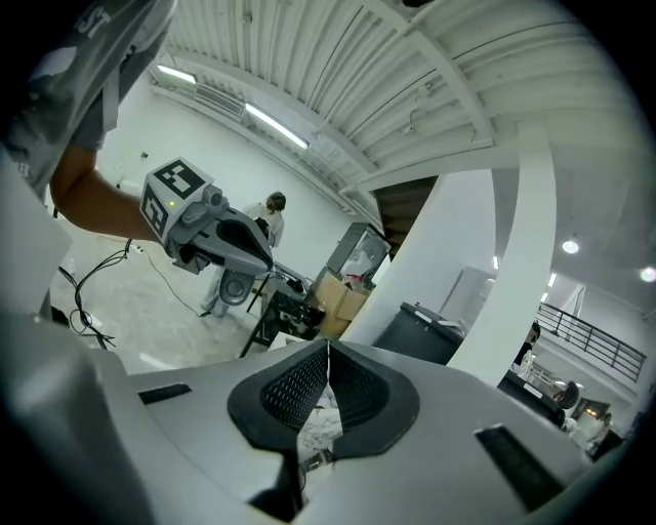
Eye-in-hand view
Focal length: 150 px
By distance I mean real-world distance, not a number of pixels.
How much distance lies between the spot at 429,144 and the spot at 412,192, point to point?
Roughly 70.5 centimeters
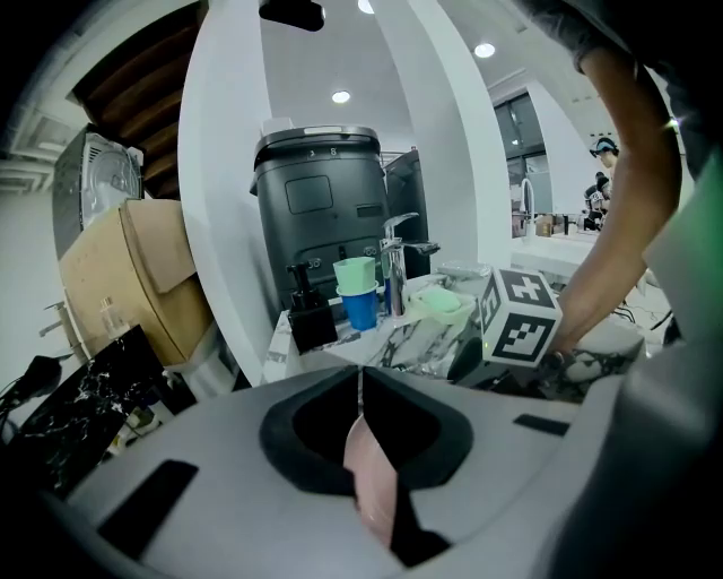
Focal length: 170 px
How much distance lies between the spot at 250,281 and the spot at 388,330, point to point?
Roughly 68.1 centimeters
